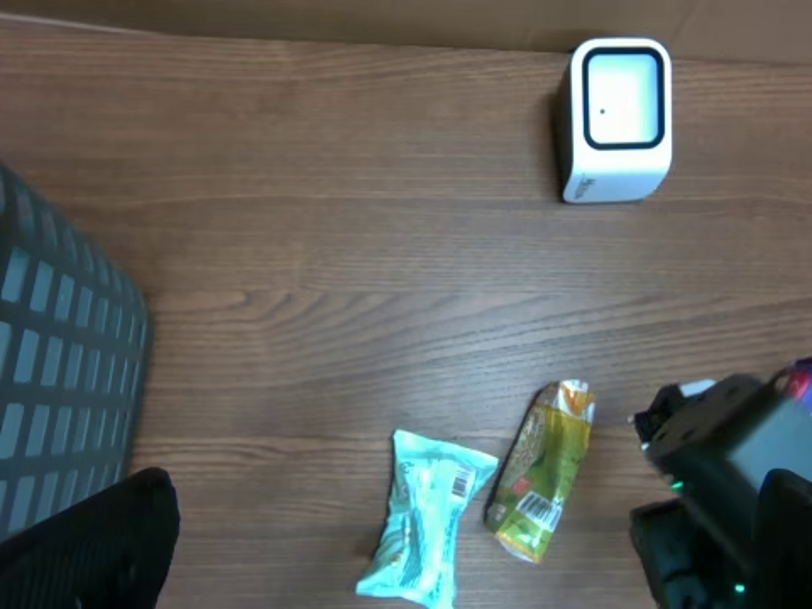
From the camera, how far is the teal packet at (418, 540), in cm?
Depth: 41.4cm.
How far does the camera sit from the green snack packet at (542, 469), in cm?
Its depth is about 42.4cm.
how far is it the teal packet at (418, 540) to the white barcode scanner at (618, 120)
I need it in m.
It's about 0.378m.
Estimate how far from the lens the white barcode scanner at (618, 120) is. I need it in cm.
About 46.7cm from the camera.
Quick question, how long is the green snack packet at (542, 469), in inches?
About 5.4in, I think.
